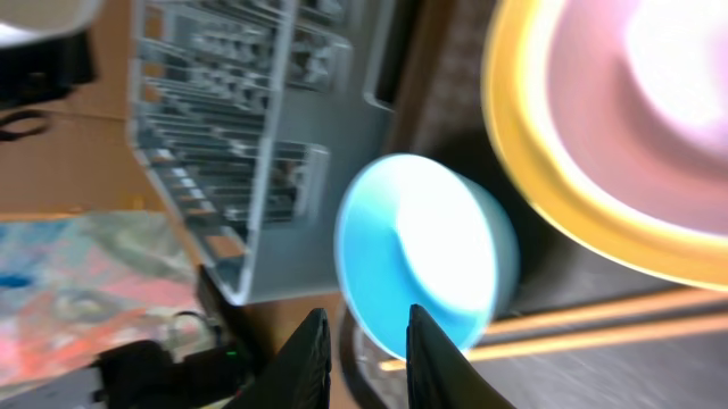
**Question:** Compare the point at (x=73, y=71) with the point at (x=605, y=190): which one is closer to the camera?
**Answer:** The point at (x=605, y=190), I think.

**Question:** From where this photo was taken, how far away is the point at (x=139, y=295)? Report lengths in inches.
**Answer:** 36.4 in.

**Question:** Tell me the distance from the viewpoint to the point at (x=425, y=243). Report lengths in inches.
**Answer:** Approximately 10.1 in.

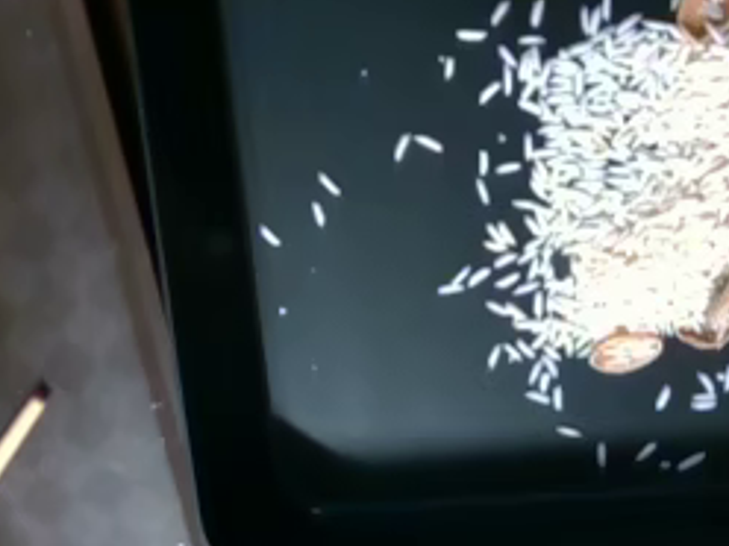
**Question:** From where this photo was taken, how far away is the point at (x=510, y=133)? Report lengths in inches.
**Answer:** 9.2 in.

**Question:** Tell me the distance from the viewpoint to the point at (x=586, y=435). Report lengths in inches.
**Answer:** Approximately 9.6 in.

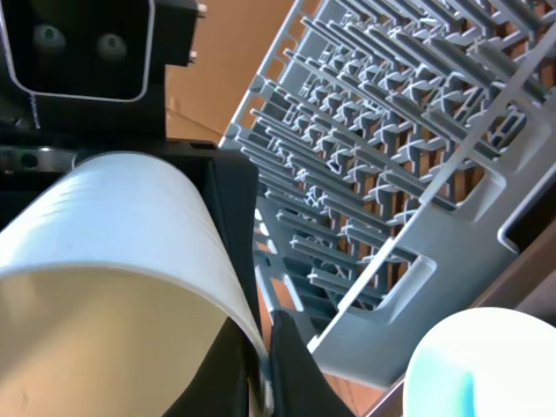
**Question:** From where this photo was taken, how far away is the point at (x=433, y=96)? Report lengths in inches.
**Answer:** 15.5 in.

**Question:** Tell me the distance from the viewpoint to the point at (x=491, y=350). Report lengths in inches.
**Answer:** Approximately 9.9 in.

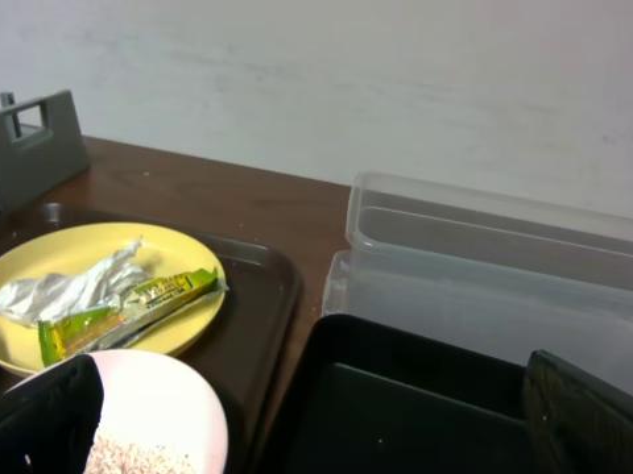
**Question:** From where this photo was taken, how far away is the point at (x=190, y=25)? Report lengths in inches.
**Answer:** 21.5 in.

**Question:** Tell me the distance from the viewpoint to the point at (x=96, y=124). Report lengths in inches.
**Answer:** Approximately 24.8 in.

